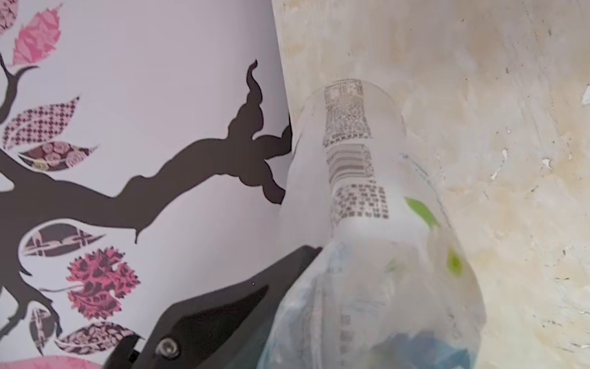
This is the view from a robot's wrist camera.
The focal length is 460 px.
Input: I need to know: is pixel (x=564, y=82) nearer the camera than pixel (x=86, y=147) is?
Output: Yes
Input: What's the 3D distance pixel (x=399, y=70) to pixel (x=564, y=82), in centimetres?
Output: 17.1 centimetres
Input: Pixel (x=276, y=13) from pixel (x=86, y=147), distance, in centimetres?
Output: 28.4 centimetres
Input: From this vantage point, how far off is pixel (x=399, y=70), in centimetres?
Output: 42.2 centimetres
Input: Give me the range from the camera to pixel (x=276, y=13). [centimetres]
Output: 62.2 centimetres
